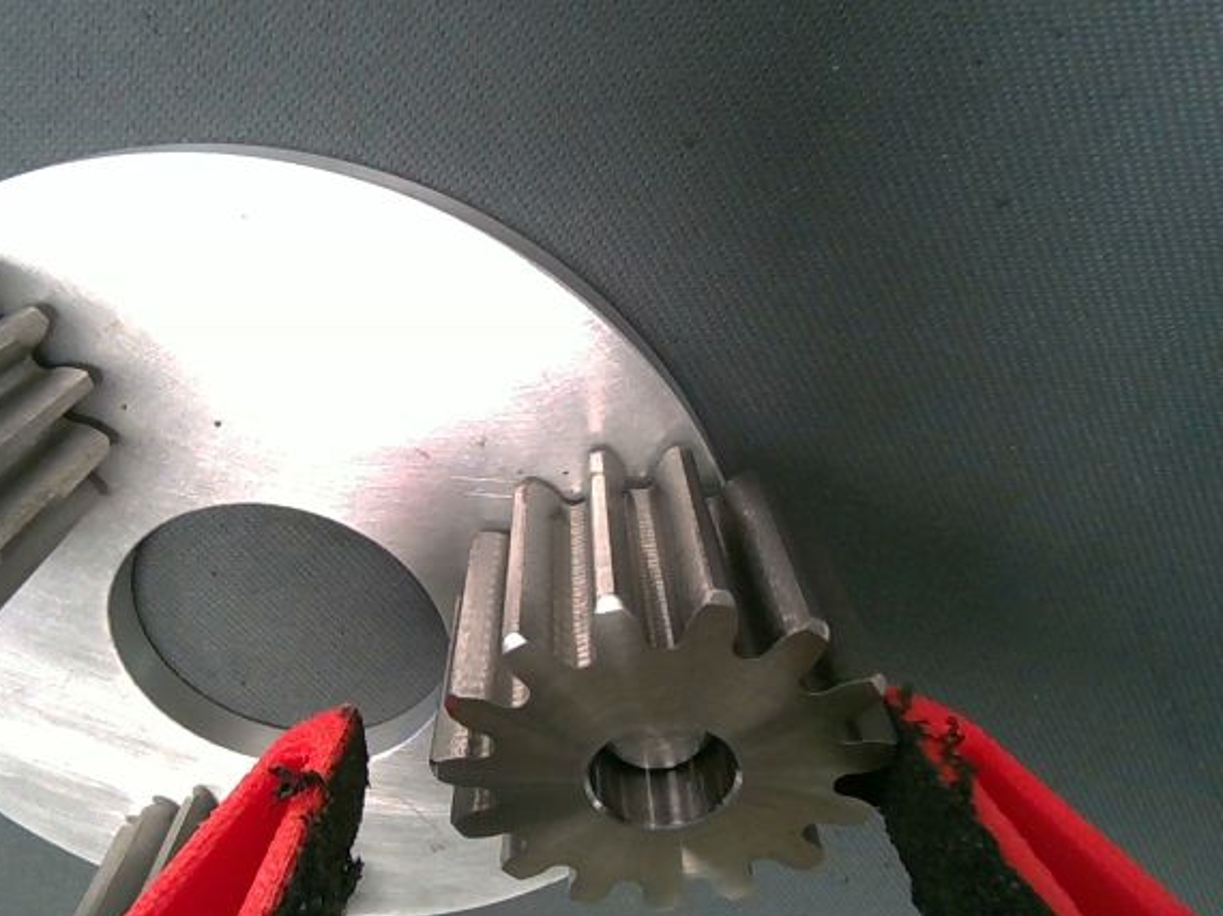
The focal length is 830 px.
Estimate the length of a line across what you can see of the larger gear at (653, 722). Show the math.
Physical span ≈ 5.3 cm
Opposite edges: (553, 487), (728, 895)
Apparent span = √((728 - 553)² + (895 - 487)²) = 444 px
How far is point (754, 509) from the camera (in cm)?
9.3
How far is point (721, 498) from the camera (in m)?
0.101
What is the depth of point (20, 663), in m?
0.127
